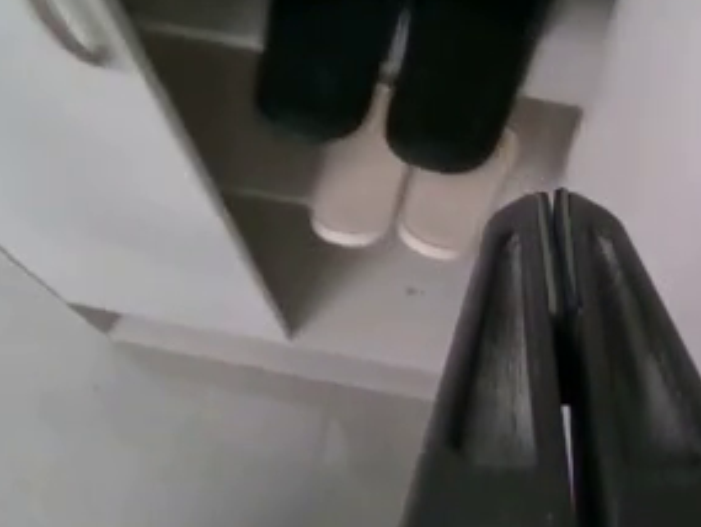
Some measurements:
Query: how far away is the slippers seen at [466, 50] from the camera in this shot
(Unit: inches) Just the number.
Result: 21
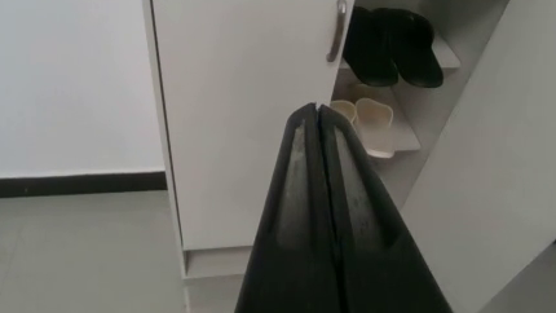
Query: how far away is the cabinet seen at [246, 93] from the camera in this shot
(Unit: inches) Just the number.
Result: 24
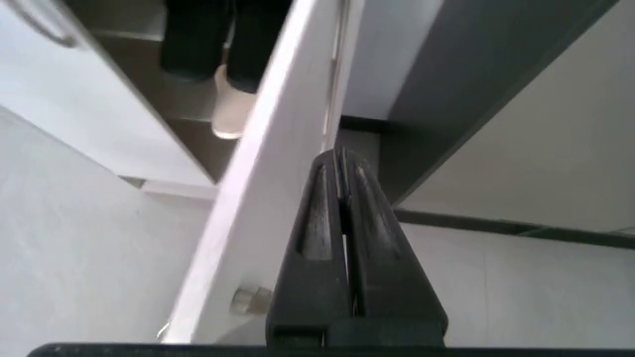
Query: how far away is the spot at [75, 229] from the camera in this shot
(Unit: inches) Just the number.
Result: 39
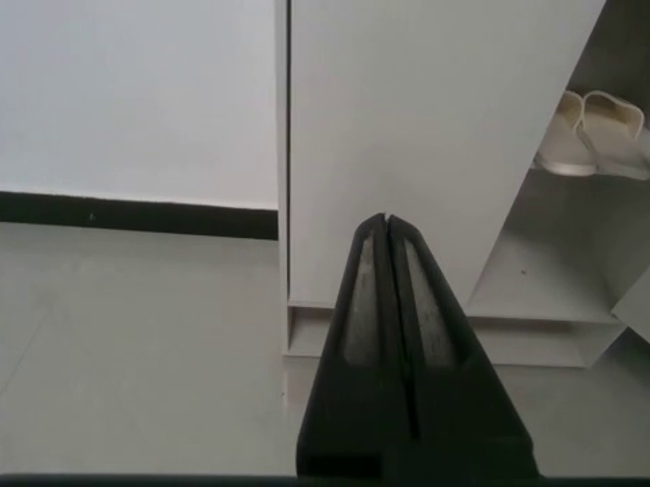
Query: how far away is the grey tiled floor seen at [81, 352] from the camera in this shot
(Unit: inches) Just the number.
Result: 29
